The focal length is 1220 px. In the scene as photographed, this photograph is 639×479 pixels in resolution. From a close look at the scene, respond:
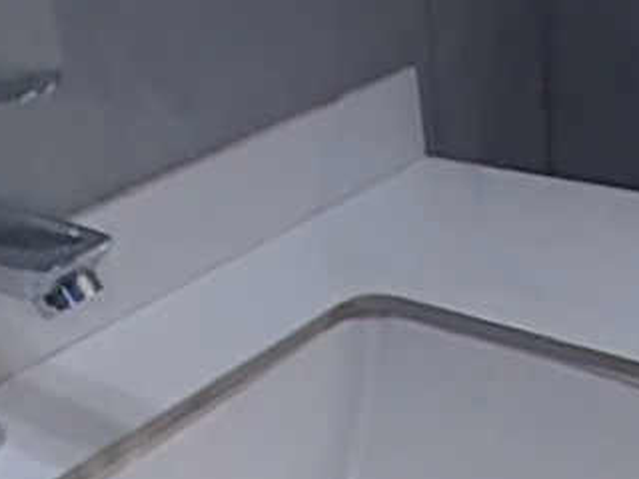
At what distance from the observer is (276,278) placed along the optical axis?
68.9cm

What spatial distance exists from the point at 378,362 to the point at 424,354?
29 mm

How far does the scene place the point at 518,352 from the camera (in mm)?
587

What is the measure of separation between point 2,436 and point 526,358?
247 mm

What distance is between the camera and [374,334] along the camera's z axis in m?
0.64

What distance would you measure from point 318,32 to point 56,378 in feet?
1.06

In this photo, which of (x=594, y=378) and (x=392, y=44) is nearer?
(x=594, y=378)

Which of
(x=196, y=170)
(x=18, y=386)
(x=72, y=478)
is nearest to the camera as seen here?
(x=72, y=478)

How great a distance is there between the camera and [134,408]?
1.856 ft

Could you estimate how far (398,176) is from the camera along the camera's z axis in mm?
787

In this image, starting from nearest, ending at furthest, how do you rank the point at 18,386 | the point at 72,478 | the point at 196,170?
the point at 72,478, the point at 18,386, the point at 196,170

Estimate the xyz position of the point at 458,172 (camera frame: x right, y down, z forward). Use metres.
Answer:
(0.089, -0.043, 0.781)

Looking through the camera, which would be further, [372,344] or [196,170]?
[196,170]

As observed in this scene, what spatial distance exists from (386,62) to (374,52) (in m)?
0.02

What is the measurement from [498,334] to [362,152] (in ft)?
0.68

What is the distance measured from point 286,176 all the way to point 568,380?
253 mm

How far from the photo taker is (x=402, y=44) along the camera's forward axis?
79.9 cm

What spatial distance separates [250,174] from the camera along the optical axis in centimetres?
75.0

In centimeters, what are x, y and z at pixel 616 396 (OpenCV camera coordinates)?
(13.6, 7.2, 55.7)

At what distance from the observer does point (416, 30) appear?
2.556 ft

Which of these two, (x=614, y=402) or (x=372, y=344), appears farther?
(x=372, y=344)

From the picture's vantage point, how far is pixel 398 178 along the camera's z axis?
787mm

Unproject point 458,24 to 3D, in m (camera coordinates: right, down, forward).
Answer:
(0.087, -0.135, 0.766)
